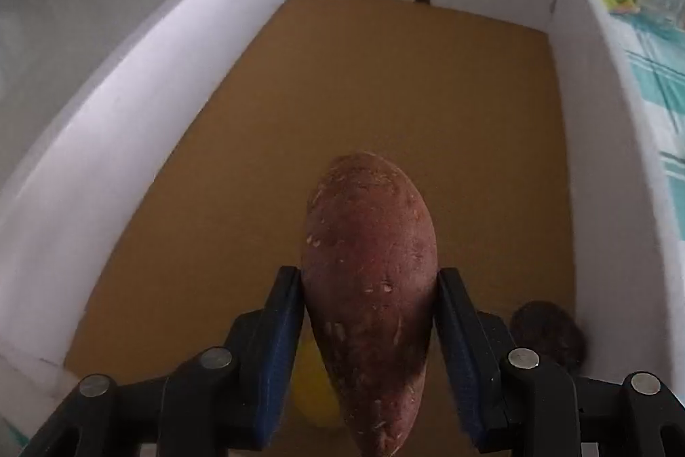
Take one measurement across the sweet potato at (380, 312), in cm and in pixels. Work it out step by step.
True span ≈ 3.2 cm
Edges: (306, 304), (431, 318)
Span in pixels = √((431 - 306)² + (318 - 304)²) = 126 px
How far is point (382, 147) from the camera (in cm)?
29.5
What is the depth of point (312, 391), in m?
0.16
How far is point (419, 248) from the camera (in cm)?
10.6
